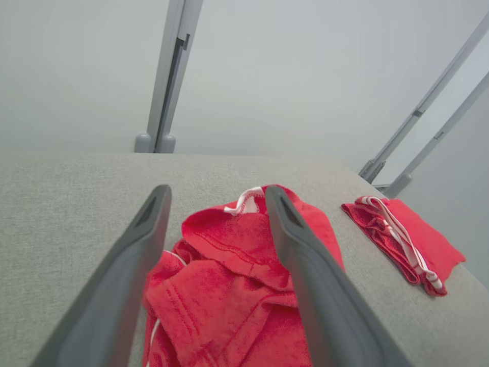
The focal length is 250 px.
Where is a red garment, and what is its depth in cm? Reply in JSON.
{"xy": [415, 246], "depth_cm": 37.0}
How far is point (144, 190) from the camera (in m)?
0.319
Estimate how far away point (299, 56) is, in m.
0.684
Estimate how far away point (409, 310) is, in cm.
30.4
